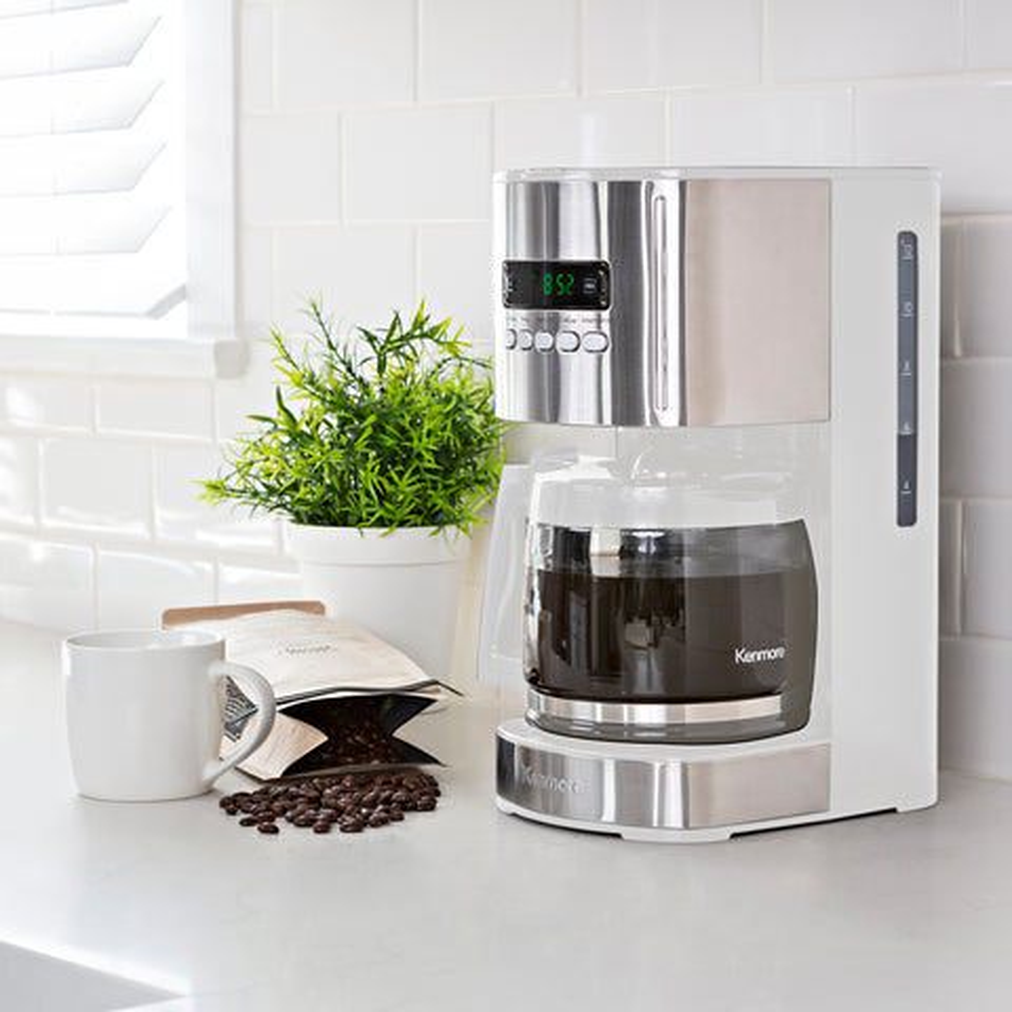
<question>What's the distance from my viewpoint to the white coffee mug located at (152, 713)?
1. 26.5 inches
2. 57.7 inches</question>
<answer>2</answer>
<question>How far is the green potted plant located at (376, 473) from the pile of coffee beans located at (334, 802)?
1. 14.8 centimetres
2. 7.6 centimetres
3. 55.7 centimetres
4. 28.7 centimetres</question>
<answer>4</answer>
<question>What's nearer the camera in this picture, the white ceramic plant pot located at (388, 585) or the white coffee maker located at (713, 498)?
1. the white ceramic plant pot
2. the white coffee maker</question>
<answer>2</answer>
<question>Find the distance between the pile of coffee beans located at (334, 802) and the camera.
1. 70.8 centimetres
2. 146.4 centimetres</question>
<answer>2</answer>
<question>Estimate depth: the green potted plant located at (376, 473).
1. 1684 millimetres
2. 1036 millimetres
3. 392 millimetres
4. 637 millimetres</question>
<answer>1</answer>
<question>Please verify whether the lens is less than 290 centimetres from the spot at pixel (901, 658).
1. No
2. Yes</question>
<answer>2</answer>
